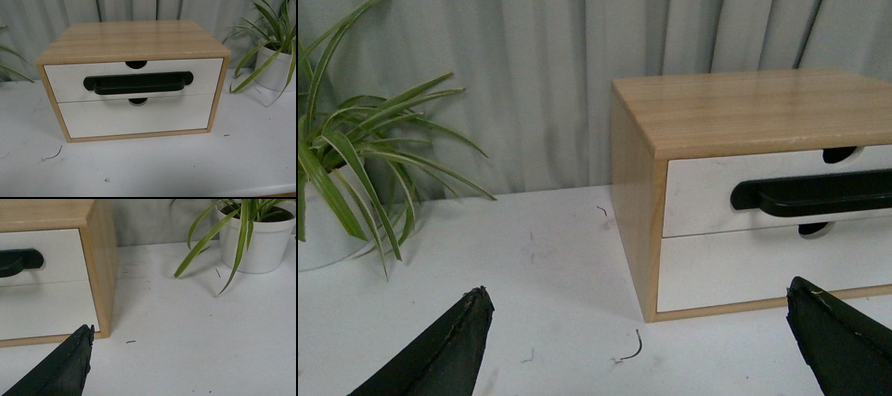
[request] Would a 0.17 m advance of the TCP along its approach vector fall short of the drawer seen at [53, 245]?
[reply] yes
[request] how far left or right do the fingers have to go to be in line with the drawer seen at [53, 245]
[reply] left by 0.159 m
